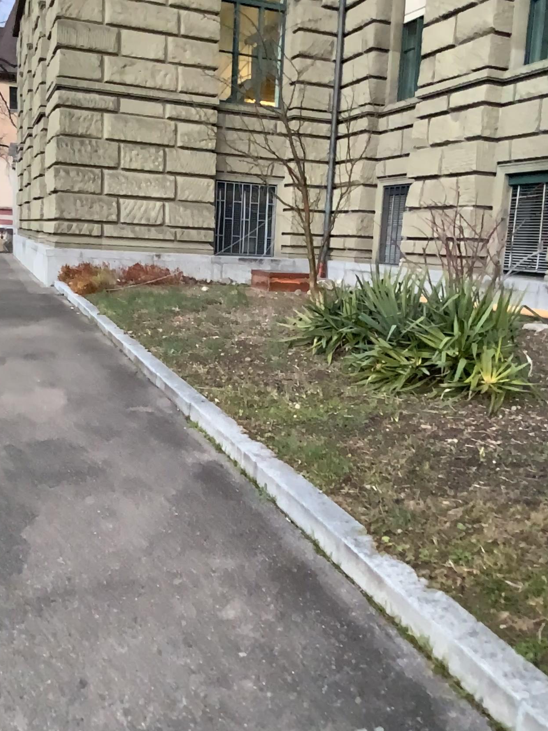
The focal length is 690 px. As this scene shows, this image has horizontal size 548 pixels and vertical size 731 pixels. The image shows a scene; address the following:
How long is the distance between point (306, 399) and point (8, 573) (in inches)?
100

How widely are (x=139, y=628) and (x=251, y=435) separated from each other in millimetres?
1866

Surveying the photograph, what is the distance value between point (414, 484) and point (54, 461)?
6.29 ft

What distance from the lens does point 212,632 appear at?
230 cm

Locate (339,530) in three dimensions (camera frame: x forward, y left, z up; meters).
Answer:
(2.84, -0.27, -0.67)

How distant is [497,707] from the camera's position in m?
1.89

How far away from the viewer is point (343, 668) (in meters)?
2.14

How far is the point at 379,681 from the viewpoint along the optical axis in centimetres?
209

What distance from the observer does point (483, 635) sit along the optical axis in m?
2.13

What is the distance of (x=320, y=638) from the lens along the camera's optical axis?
229cm

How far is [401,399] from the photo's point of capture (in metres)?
4.79

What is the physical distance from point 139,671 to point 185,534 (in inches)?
37.0

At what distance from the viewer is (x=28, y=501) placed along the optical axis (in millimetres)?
3257

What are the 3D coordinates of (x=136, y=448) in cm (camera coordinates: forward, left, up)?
(405, 80, -49)

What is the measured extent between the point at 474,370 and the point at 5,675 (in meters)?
3.80

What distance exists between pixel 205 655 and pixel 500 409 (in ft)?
9.78

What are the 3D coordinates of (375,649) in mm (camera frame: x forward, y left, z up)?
(2241, -326, -906)

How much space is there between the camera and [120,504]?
10.7ft
